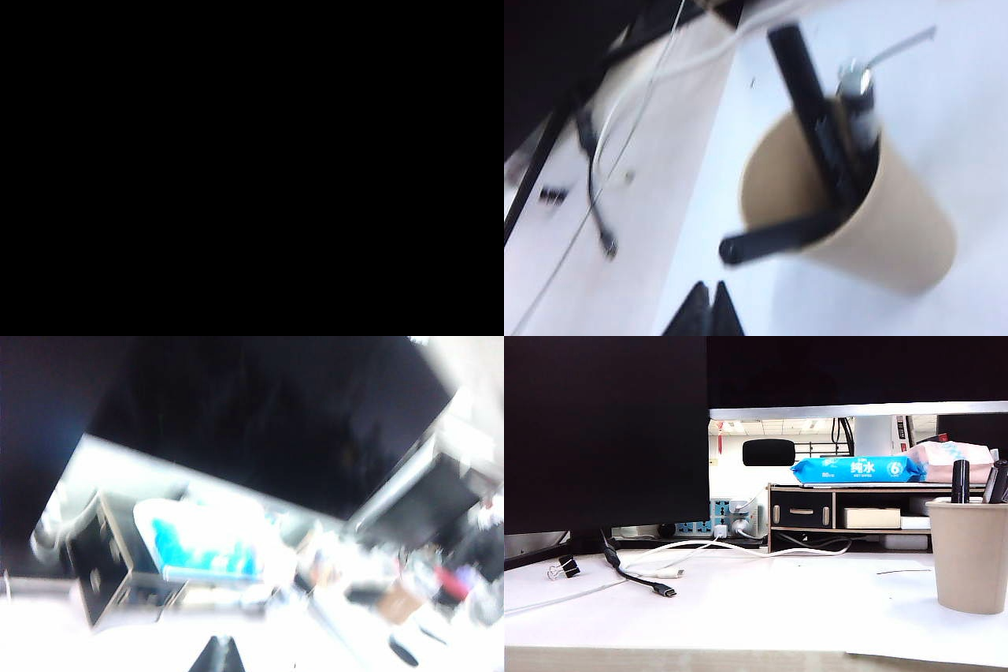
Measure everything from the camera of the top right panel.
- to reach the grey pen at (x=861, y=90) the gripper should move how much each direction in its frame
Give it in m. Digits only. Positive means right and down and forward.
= 0.04, 0.00, 0.07
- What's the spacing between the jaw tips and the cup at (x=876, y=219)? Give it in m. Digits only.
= 0.10
